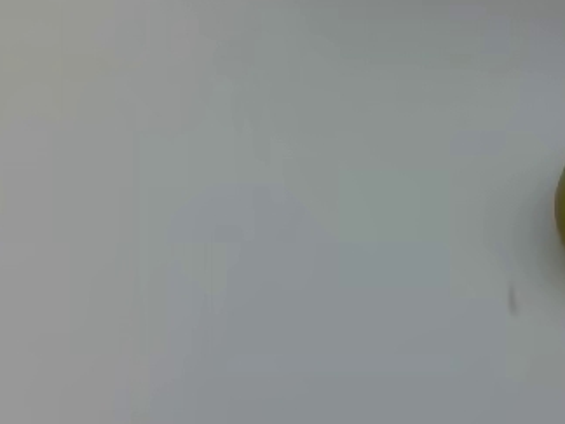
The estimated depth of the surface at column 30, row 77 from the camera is 45.3 cm.
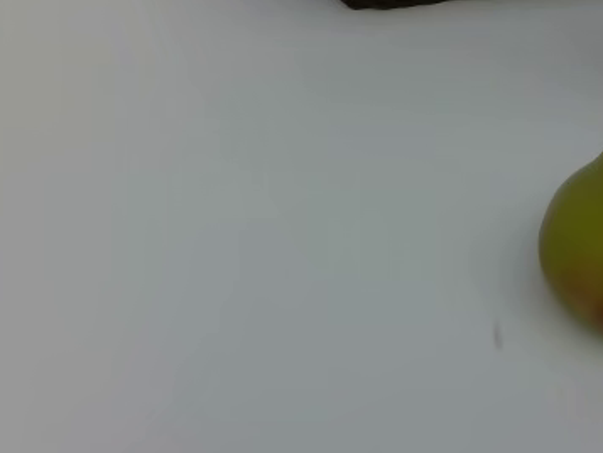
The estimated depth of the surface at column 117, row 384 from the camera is 36.4 cm.
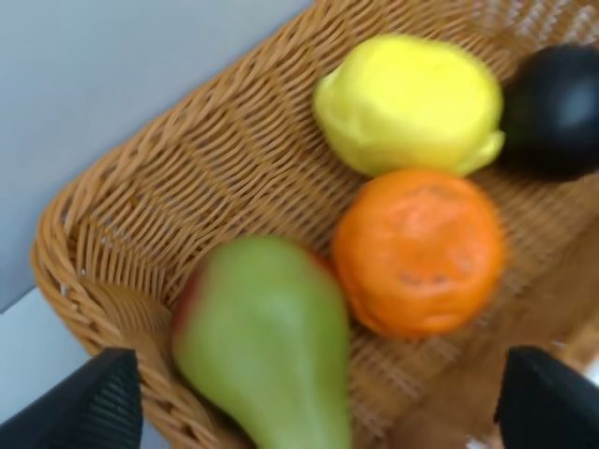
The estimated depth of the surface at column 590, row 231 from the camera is 26.8 cm.
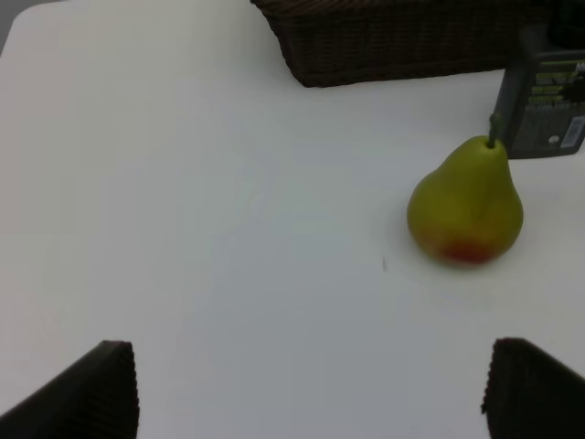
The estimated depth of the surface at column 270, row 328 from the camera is 34.5 cm.
